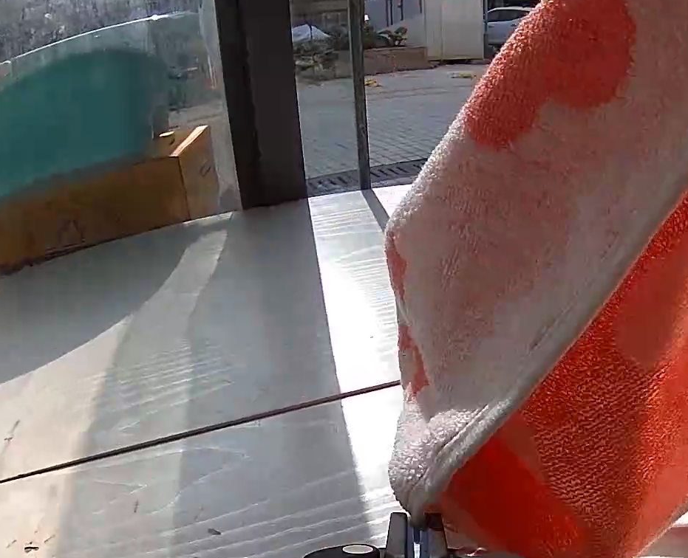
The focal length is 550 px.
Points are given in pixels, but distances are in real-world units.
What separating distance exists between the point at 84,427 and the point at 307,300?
159mm

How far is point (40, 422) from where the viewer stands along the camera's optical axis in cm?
27.0

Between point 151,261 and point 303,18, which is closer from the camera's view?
point 151,261

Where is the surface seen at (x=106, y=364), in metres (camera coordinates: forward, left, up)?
(0.313, 0.145, -0.046)

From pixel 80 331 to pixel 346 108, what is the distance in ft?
1.095

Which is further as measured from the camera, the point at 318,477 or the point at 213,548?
the point at 318,477

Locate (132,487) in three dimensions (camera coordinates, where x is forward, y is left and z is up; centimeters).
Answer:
(21.9, 9.5, -8.6)

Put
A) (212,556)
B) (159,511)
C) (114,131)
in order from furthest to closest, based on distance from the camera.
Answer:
(114,131)
(159,511)
(212,556)

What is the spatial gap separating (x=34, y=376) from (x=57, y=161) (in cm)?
33.6

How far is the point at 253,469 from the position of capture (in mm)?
222

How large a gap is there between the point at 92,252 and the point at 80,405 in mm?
266

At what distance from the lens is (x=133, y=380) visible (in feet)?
0.967

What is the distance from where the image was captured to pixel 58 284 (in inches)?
17.58

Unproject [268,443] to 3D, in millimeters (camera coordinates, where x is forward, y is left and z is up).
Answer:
(236, 34, -72)

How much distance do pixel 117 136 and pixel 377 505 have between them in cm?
51.8

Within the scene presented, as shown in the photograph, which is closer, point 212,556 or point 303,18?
point 212,556

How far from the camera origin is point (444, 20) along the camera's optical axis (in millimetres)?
5786

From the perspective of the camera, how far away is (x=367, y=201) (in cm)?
53.3

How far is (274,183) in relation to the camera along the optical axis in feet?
1.822

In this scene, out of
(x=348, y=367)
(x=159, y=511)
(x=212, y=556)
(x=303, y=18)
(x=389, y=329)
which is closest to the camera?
(x=212, y=556)

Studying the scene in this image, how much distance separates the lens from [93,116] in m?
0.537

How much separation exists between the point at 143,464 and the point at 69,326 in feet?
0.600

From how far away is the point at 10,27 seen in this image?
1.430ft
